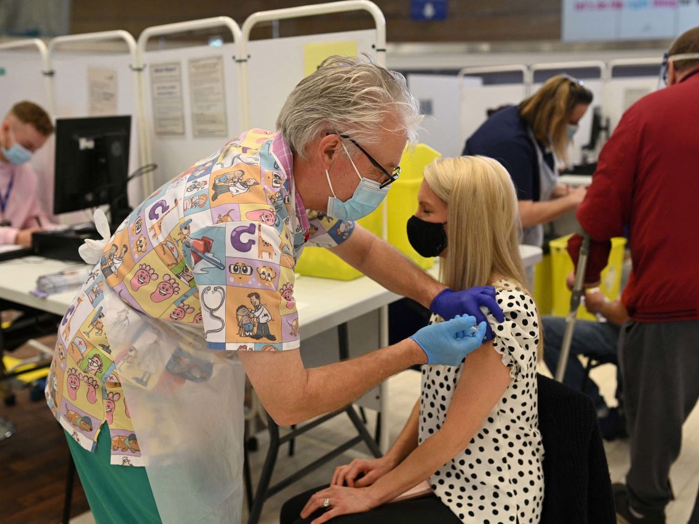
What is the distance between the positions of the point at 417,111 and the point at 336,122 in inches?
6.8

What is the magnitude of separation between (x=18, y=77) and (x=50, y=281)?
2.01m

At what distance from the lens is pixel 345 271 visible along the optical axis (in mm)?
2222

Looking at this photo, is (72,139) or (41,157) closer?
(72,139)

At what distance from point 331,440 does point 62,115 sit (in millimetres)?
2117

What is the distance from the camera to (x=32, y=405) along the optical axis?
126 inches

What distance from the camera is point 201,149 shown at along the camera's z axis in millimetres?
2841

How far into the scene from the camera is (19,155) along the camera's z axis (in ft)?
10.2

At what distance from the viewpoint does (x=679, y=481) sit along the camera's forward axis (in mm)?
2392

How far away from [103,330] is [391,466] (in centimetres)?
69

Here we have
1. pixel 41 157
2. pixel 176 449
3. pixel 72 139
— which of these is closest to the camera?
pixel 176 449

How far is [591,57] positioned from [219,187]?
665 cm

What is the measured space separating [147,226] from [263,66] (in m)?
1.46

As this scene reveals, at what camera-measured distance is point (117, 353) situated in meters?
1.20

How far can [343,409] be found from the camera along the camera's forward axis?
2093mm

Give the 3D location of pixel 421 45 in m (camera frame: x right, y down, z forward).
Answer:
(0.79, -2.36, 7.28)

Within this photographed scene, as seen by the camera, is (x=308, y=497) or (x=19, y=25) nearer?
(x=308, y=497)

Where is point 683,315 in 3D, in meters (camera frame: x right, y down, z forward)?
(0.89, 0.14, 1.75)

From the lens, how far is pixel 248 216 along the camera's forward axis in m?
1.06

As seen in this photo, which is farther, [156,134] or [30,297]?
[156,134]

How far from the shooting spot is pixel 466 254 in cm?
142

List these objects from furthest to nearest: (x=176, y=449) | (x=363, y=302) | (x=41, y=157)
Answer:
(x=41, y=157), (x=363, y=302), (x=176, y=449)

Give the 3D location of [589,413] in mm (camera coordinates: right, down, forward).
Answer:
(458, 290, 1265)
